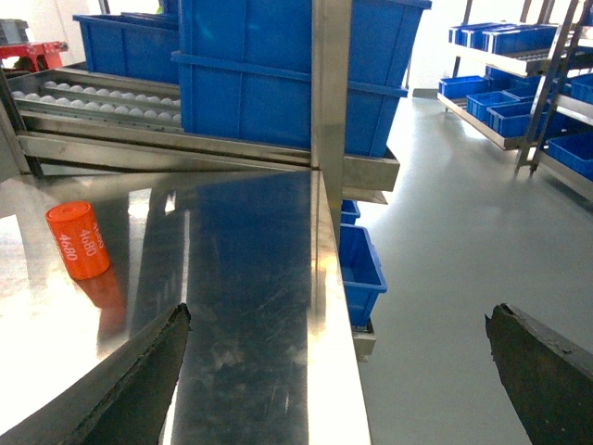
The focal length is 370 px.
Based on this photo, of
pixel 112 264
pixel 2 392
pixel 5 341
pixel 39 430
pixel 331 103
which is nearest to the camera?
pixel 39 430

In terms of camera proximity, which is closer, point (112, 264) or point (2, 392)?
point (2, 392)

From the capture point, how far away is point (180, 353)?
0.092m

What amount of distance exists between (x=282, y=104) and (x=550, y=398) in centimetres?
76.4

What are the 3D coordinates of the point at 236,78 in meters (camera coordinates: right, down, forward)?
(-0.135, -0.310, 0.748)

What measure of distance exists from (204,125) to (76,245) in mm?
461

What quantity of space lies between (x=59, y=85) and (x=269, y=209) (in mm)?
863

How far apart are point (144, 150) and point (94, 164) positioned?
0.109 meters

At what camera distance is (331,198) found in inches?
30.88

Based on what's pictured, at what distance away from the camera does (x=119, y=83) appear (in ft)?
3.665

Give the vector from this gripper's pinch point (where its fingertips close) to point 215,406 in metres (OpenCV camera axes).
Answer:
(-0.081, 0.122, 0.200)

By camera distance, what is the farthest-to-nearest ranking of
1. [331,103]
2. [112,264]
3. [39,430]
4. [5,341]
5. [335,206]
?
[335,206], [331,103], [112,264], [5,341], [39,430]

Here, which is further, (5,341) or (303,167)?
(303,167)

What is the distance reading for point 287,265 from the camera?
474 mm

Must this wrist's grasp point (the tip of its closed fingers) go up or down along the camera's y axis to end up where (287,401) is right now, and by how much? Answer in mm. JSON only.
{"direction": "down", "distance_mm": 120}

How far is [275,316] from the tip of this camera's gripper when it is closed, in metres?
0.301

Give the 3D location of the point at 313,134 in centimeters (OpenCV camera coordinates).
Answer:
(2.0, -18.4, 71.4)

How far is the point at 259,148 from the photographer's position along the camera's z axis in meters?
0.772

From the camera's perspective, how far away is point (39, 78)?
3.379 ft

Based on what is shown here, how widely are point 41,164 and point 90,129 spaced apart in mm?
135

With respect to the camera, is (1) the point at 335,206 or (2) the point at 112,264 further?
(1) the point at 335,206

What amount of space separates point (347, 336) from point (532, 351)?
296 millimetres

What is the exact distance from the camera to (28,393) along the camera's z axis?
0.312 m

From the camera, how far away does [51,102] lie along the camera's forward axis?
924 mm

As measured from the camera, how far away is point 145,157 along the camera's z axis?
2.456ft

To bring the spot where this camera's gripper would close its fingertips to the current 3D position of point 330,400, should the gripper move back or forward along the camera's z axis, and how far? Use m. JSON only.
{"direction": "forward", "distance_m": 0.204}

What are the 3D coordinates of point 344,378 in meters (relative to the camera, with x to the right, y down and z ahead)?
(0.036, 0.132, 0.325)
